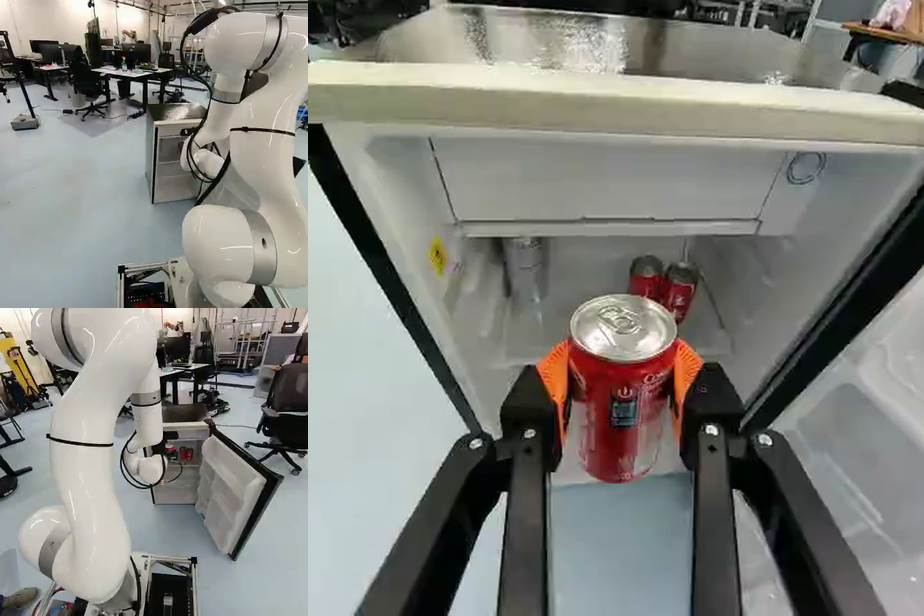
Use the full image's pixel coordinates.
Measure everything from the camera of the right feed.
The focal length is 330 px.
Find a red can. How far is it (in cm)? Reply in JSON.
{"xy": [605, 448], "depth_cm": 17.9}
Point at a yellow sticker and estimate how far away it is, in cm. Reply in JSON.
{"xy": [438, 256], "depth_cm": 29.9}
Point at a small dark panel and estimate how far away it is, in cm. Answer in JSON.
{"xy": [625, 406], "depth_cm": 16.0}
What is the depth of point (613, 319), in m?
0.165
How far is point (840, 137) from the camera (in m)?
0.225
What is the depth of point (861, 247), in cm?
30.0
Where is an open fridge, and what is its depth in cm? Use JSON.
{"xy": [608, 108], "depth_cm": 19.5}
